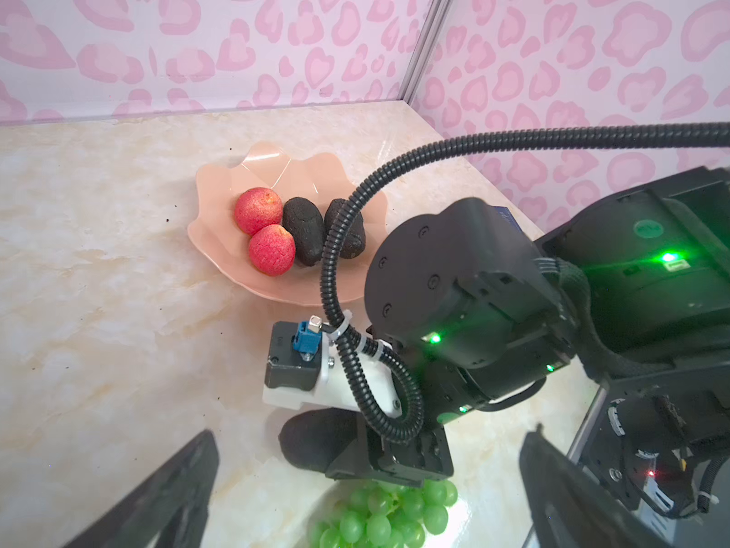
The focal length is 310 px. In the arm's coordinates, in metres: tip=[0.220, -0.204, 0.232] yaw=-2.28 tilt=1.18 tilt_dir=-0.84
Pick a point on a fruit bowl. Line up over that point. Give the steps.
Fruit bowl: at (315, 179)
Spot straight below the gripper: (280, 512)
Gap right in the picture: about -0.019 m (measured parallel to the ground, though from here the point appears right of the landing spot)
Gap up in the picture: about 0.369 m
Picture right, in the arm's axes = (cos(yaw), sin(yaw)) = (cos(-2.28), sin(-2.28)) = (-0.651, -0.759)
Picture up, in the arm's axes = (-sin(yaw), cos(yaw)) = (0.759, -0.651)
Move = gap right * picture right + gap up * picture up = -0.019 * (-0.651, -0.759) + 0.369 * (0.759, -0.651) = (0.292, -0.226) m
Goal = tip + move = (0.220, -0.204) + (0.292, -0.226) = (0.512, -0.430) m
Length of the move = sqrt(0.292^2 + (-0.226)^2) = 0.369 m
Lined up before the move (within 0.02 m)? 0.369 >= 0.02, so no
